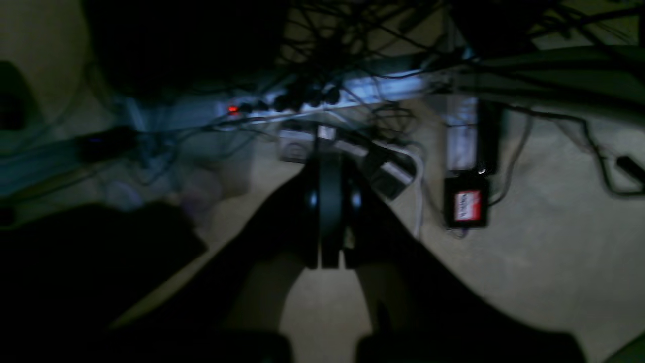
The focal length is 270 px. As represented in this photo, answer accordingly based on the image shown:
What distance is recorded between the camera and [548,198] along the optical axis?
1.046 ft

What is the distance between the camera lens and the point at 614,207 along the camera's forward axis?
0.316 meters

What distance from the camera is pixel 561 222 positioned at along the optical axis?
32.8 cm

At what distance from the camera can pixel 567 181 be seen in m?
0.310

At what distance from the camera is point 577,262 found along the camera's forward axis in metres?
0.345

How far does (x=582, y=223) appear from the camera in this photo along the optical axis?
0.326m

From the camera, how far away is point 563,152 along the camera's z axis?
0.299 m

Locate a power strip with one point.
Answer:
[302, 101]

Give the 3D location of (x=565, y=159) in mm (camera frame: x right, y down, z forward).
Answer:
(264, -28, 302)

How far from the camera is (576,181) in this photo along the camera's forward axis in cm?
30.9
